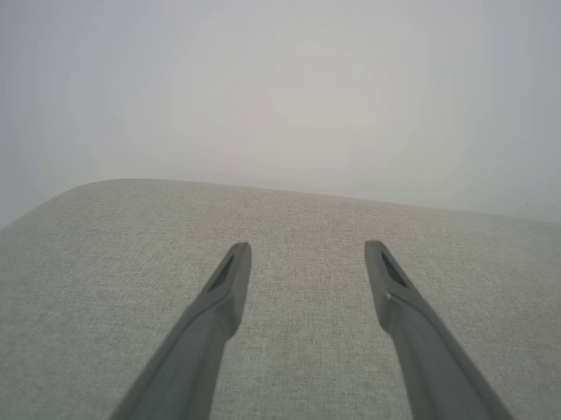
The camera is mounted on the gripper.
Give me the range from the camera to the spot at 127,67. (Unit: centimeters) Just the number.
53.1

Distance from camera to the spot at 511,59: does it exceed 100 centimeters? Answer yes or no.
No.

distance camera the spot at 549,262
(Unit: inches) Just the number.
11.2

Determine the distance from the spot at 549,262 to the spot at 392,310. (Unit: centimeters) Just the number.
34.3

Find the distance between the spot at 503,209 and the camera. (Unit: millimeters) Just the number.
585

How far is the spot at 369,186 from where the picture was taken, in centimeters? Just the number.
59.3

